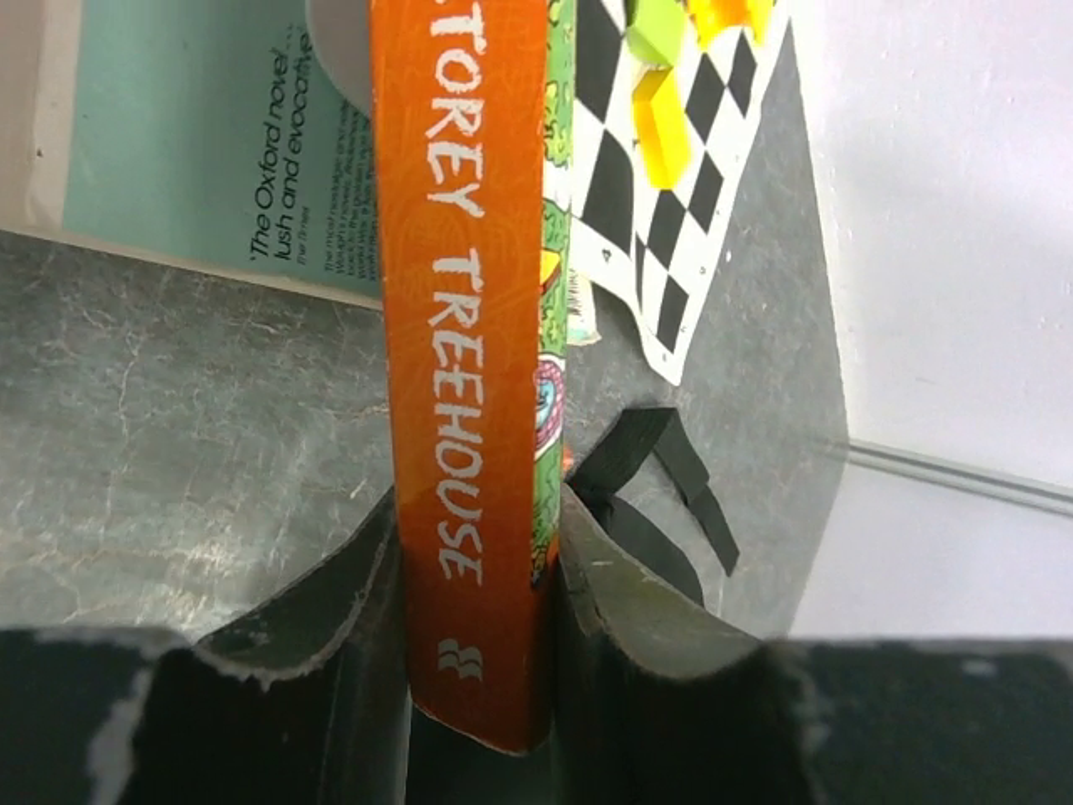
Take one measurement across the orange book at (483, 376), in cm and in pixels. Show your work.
Real size: about 2.3 cm
Edge pixels: (389, 376), (560, 376)
Size in pixels = 560 - 389 = 171 px
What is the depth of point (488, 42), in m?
0.081
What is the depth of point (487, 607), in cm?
10.6
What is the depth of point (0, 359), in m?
0.153
